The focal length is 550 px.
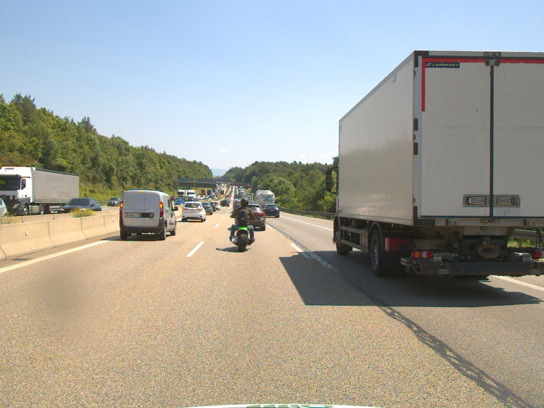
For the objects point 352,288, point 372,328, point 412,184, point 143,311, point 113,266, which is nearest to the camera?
point 372,328

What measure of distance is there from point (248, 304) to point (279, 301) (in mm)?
540

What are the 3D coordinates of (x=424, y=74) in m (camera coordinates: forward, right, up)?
(8.57, 2.38, 1.92)

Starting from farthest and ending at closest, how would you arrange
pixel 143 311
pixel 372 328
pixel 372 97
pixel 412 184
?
pixel 372 97 > pixel 412 184 > pixel 143 311 > pixel 372 328

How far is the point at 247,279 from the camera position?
11.1m

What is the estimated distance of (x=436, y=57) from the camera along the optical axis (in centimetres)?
831

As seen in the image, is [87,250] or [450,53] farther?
[87,250]

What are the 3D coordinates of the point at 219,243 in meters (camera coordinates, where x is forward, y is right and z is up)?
(20.75, -2.00, -1.43)

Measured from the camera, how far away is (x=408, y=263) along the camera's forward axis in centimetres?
1086

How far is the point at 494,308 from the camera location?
8393mm

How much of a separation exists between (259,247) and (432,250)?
36.6 ft

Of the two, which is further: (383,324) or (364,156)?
(364,156)

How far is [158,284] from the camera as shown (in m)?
10.2

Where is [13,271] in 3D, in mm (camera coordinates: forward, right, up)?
(11580, -5511, -1375)

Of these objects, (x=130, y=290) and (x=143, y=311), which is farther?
(x=130, y=290)

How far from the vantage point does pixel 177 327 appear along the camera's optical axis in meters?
6.80

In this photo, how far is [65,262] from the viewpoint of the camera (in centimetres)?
1354

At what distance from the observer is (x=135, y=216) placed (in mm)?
20525

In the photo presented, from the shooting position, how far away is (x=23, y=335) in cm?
626

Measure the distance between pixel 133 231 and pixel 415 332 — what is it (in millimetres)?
15332

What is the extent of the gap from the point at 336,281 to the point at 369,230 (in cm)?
258

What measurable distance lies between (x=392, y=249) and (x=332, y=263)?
395 cm

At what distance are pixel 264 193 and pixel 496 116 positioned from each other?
7021cm
